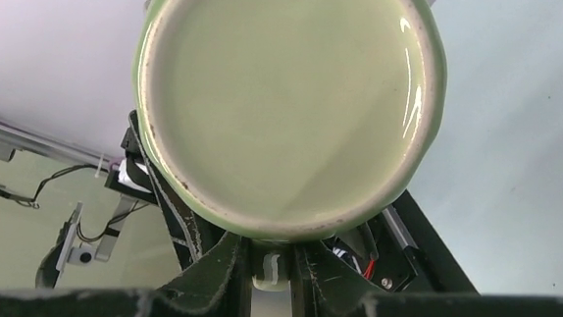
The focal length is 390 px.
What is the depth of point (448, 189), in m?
0.47
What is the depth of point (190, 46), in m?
0.09
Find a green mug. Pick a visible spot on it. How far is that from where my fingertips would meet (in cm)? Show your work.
Where the fingertips would meet: at (273, 220), depth: about 14.9 cm
Green mug: at (289, 66), depth: about 9.2 cm
Forward = object depth - fingertip depth = 9.2 - 14.9 = -5.7 cm
Right of the fingertips: about 0.5 cm
Down from the fingertips: about -4.4 cm
Straight-line distance = sqrt(forward^2 + right^2 + down^2) = sqrt((-5.7)^2 + 0.5^2 + (-4.4)^2) = 7.2 cm
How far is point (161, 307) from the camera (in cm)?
3.5
